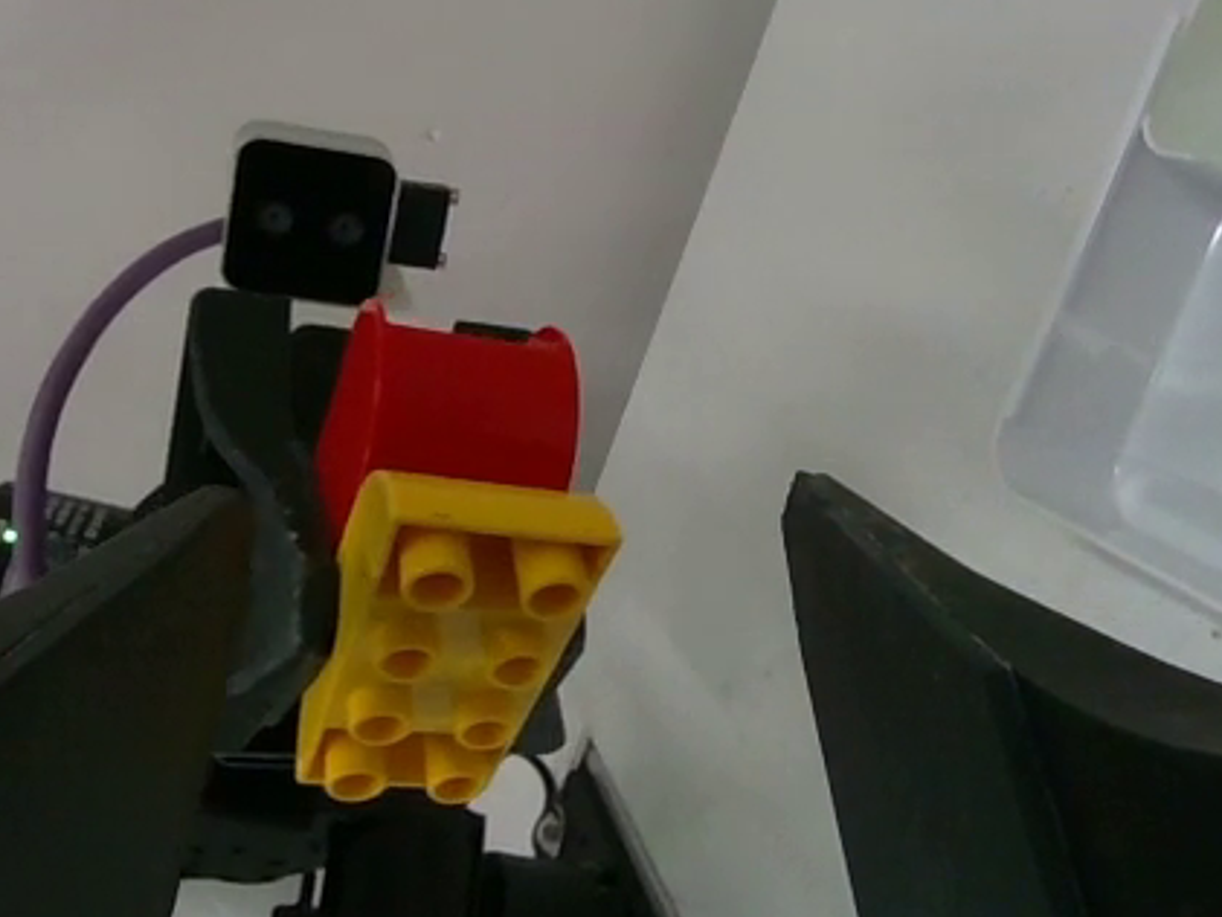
The yellow brick seen at (465, 576) has a depth from the camera of 0.15m.
Measured across, the yellow brick seen at (465, 576) comes to 0.03m.
As the crow flies, the red lego seen at (451, 404) to the yellow brick seen at (465, 576) is 0.03m.
From the lens, the red lego is about 0.17m away.
